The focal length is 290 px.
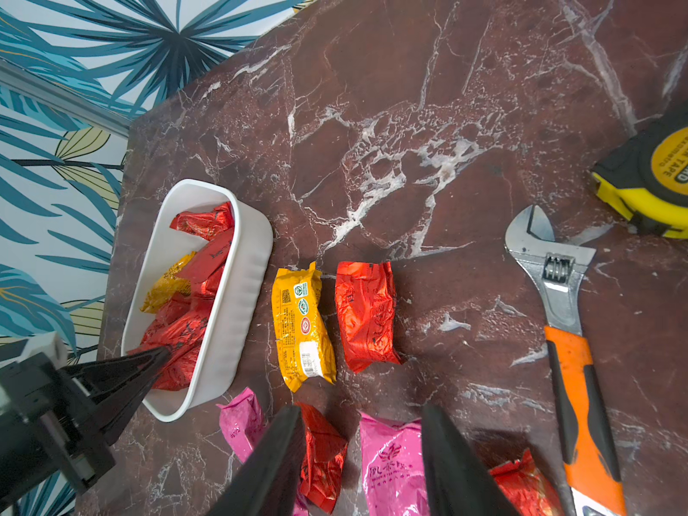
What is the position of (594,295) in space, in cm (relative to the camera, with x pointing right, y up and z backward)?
(17.5, -2.4, -19.3)

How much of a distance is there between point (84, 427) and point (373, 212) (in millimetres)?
291

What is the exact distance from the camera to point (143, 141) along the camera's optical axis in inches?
23.81

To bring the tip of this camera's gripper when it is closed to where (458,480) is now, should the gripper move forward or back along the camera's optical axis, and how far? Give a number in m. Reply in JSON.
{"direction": "back", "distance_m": 0.032}

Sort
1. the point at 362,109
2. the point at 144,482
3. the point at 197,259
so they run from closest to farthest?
the point at 362,109 → the point at 197,259 → the point at 144,482

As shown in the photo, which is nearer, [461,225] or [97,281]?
[461,225]

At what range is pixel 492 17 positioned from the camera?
0.258 metres

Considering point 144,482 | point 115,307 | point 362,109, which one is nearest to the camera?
point 362,109

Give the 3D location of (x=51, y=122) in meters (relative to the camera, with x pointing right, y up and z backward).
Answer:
(-0.578, 0.251, -0.602)

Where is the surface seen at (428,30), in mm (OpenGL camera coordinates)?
(88, 219, -292)

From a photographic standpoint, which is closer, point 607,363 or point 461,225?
point 607,363

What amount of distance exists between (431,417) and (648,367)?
190mm

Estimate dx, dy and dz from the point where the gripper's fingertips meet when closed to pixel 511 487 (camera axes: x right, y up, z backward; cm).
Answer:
(10.3, -8.9, -8.9)

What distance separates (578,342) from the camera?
185 millimetres

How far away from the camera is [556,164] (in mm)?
215

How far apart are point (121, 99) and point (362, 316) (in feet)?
2.295

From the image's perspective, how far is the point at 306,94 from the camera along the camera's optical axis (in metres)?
0.374

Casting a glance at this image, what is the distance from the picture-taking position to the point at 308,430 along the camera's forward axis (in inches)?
9.72

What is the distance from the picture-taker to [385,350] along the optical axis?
0.776ft

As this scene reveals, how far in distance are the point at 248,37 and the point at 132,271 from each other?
0.430 m

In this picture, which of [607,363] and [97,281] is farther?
[97,281]

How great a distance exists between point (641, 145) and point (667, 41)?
3.68 inches

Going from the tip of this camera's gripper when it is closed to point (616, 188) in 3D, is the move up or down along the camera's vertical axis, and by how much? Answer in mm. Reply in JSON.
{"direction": "up", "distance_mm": 90}

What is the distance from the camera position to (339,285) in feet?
0.867

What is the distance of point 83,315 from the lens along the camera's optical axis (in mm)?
613

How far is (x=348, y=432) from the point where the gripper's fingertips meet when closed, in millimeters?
209

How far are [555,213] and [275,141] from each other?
330 millimetres
